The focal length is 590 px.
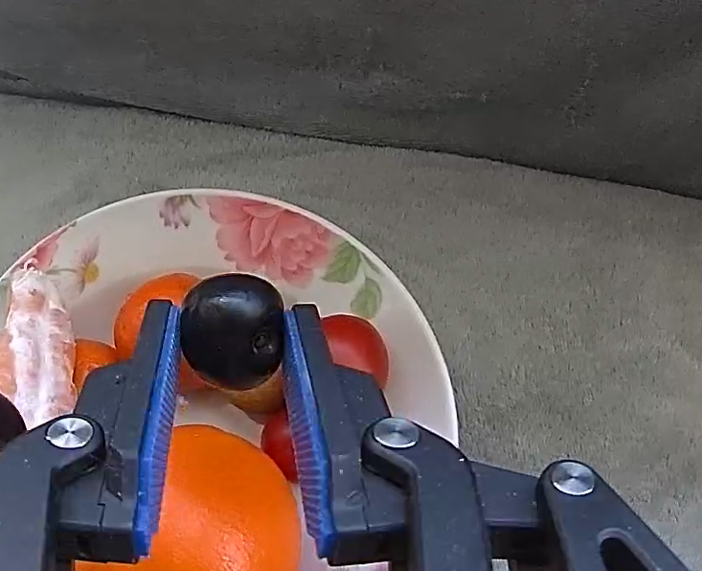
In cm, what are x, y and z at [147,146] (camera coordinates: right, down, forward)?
(-9.0, -6.1, 24.5)

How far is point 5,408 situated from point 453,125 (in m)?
0.18

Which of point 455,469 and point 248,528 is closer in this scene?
point 455,469

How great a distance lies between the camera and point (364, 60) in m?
0.20

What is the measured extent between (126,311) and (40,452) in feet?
0.37

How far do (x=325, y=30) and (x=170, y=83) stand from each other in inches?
3.20

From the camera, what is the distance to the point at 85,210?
23.5cm

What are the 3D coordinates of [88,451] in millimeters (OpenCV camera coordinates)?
(-34, 24, 73)

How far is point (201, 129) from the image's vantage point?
0.25 metres

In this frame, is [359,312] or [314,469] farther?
[359,312]

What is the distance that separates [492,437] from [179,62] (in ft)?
0.60

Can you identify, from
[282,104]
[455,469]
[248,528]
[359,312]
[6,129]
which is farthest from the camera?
[6,129]

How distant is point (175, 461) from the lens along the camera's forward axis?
0.478ft

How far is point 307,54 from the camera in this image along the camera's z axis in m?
0.20

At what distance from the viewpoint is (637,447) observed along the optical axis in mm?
185

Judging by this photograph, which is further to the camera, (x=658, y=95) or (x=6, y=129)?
(x=6, y=129)

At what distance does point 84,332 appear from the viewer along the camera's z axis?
202mm

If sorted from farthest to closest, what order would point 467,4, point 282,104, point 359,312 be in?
point 282,104
point 359,312
point 467,4

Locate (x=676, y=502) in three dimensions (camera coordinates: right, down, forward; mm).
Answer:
(117, 80, 176)

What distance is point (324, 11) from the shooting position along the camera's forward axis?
0.18 metres

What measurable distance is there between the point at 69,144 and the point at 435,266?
17.7cm

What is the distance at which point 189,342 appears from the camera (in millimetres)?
114

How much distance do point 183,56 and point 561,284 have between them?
0.17m
